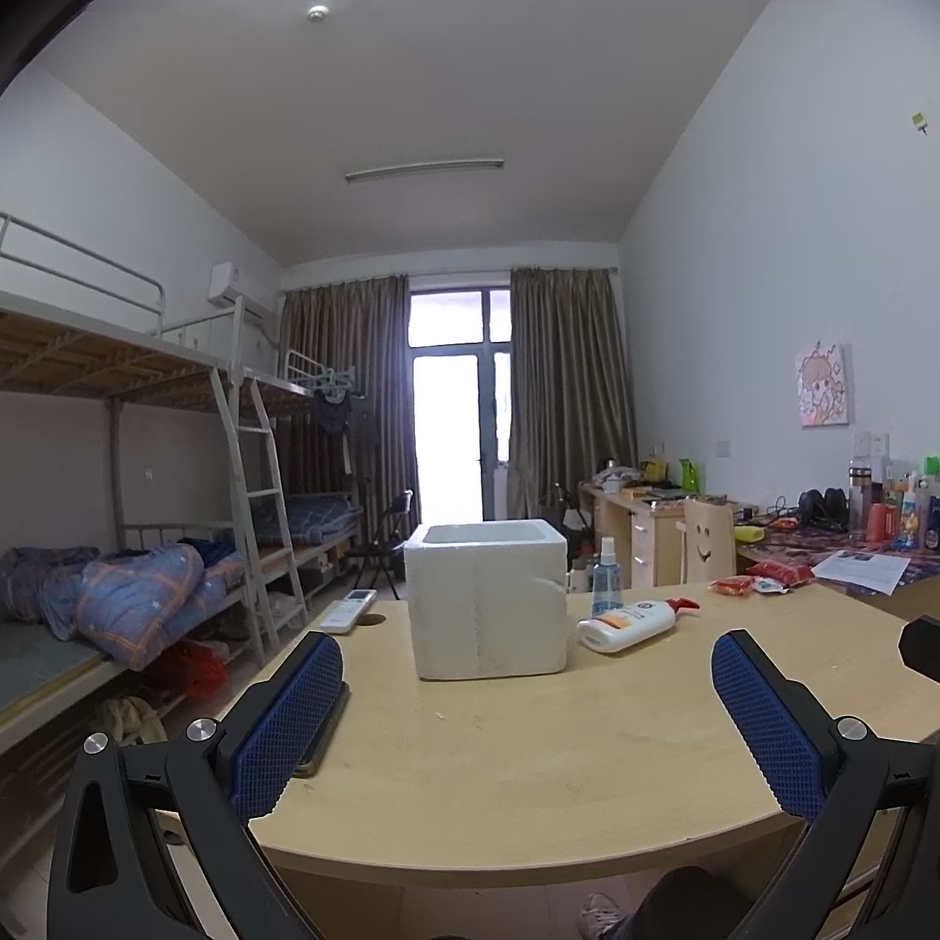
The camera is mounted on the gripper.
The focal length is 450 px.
white foam box position in the image:
[486, 597]
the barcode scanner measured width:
Not in view
pixel of the white lotion bottle:
[632, 622]
wooden table pixel:
[559, 752]
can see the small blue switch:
N
